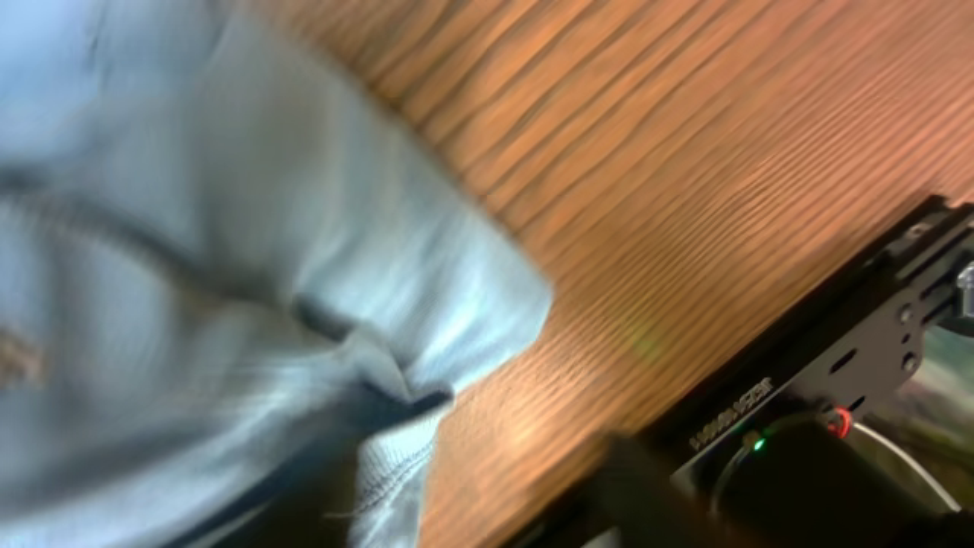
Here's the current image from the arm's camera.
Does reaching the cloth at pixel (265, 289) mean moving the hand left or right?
left
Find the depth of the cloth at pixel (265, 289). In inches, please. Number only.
5.6
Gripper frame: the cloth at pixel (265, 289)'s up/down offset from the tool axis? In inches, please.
0.3 up
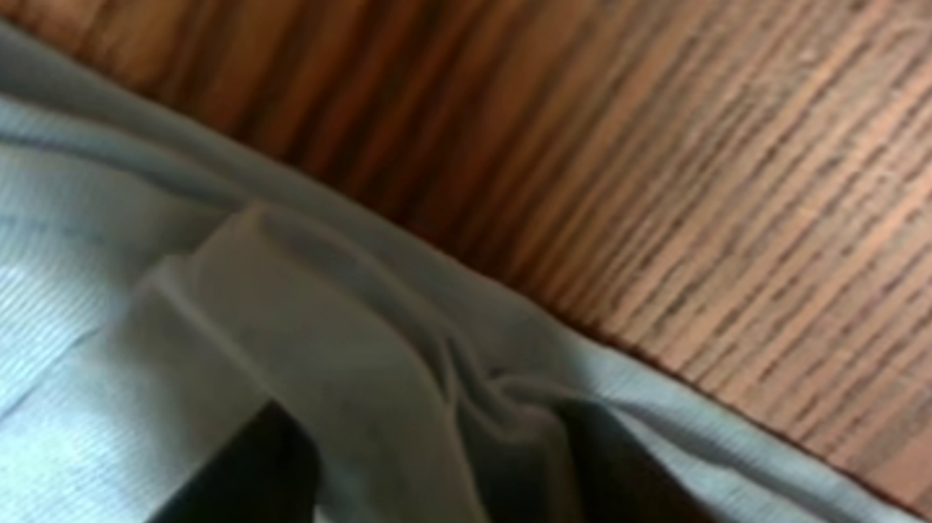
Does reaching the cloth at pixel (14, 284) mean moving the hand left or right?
left
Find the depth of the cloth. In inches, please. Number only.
3.3
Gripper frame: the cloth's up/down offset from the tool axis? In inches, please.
0.9 up
